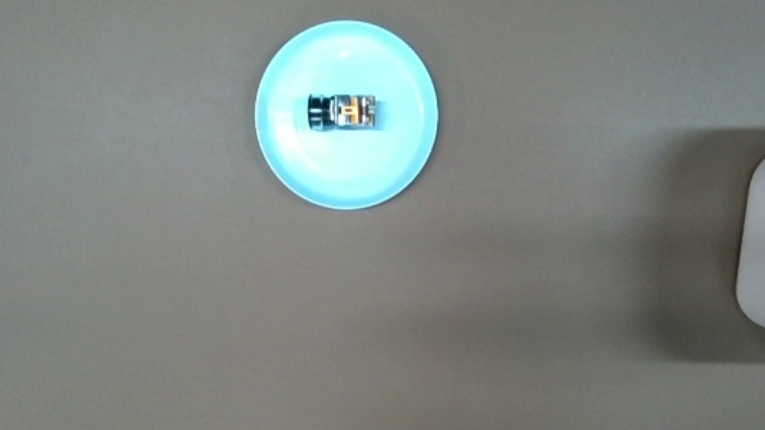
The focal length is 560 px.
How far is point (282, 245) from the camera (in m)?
0.60
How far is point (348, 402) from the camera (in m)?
0.64
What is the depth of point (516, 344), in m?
0.62
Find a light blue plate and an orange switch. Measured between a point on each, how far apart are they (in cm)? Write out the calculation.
Light blue plate: pixel (391, 166), depth ≈ 58.2 cm
Orange switch: pixel (344, 111), depth ≈ 54.4 cm
Offset in the image plane ≈ 6.7 cm
Depth offset = 58.2 - 54.4 = 3.8 cm
Straight-line distance = sqrt(offset in the image plane^2 + depth offset^2) = sqrt(6.7^2 + 3.8^2) = 7.7 cm
